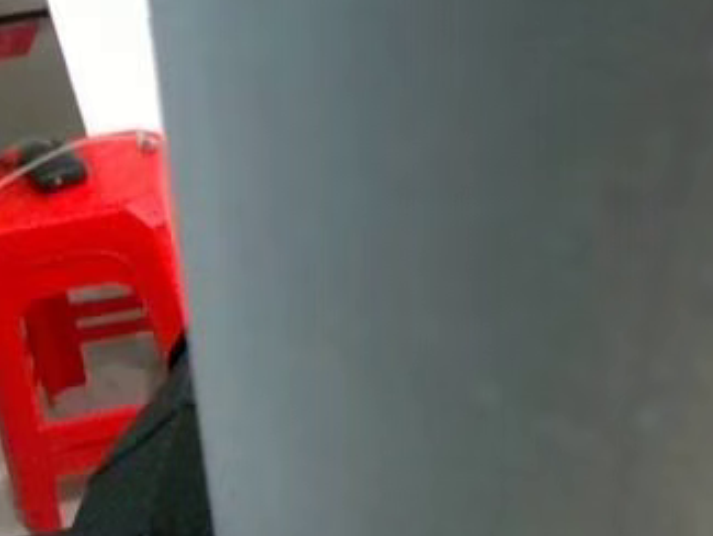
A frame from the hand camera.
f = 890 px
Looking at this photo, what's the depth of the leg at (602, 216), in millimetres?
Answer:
45 mm
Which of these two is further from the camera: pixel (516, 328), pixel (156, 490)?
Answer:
Pixel (156, 490)
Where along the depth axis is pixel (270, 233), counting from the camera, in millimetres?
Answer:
52 mm
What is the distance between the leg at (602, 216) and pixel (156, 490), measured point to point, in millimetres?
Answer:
43 mm
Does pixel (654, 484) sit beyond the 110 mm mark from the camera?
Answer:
No
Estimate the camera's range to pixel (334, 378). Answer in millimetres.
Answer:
54 mm
